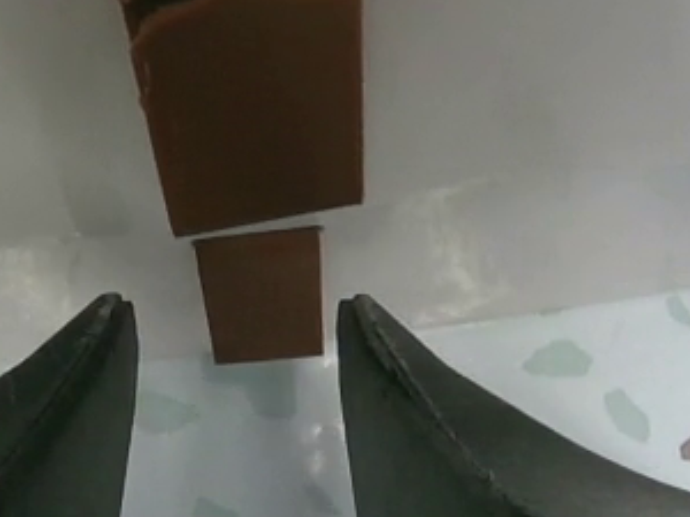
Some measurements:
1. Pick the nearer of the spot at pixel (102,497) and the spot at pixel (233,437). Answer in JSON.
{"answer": "spot at pixel (102,497)"}
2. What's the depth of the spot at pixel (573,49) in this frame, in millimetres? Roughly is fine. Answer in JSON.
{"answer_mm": 108}
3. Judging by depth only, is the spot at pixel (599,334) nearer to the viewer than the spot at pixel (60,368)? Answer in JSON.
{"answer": false}
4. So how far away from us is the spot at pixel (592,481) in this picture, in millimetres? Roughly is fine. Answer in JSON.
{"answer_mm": 78}
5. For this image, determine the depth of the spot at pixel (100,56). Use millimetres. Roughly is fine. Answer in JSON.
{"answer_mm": 94}
